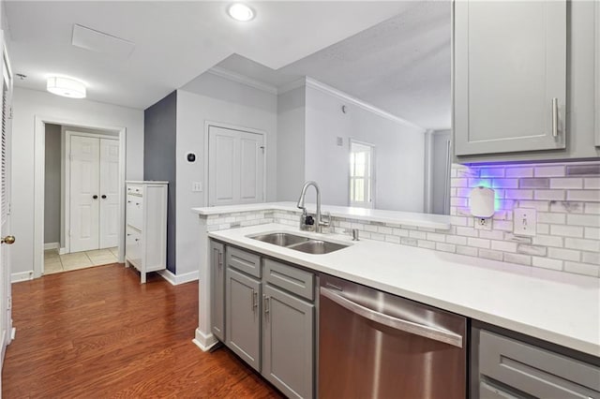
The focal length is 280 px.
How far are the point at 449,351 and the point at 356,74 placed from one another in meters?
3.60

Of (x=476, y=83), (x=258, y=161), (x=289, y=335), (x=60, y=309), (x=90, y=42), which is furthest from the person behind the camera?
(x=258, y=161)

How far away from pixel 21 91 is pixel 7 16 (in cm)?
201

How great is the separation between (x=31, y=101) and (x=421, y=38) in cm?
471

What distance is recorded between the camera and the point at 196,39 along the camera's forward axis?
2295 mm

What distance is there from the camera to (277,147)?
442 centimetres

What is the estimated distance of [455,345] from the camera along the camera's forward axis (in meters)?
0.94

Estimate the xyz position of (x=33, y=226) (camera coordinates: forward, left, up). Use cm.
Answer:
(357, 340, -34)

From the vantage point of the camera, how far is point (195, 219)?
3658 mm

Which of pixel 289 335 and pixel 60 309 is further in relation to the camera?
pixel 60 309

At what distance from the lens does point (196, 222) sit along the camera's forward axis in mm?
3715

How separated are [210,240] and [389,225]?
130 cm

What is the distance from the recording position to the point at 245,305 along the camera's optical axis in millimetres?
1794

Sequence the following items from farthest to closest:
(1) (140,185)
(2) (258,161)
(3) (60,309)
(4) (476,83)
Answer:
(2) (258,161) → (1) (140,185) → (3) (60,309) → (4) (476,83)

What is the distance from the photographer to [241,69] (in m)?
3.70

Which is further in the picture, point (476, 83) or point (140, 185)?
point (140, 185)

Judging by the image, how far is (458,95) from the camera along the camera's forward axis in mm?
1192

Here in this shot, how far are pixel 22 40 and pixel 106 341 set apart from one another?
102 inches

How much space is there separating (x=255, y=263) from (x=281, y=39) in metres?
1.75

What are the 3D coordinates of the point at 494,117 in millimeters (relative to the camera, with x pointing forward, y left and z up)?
(1103, -767, 323)

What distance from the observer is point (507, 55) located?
3.51 ft

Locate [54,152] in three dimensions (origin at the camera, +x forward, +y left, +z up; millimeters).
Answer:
(4965, 4353, 841)

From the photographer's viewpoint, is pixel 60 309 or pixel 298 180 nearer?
pixel 60 309
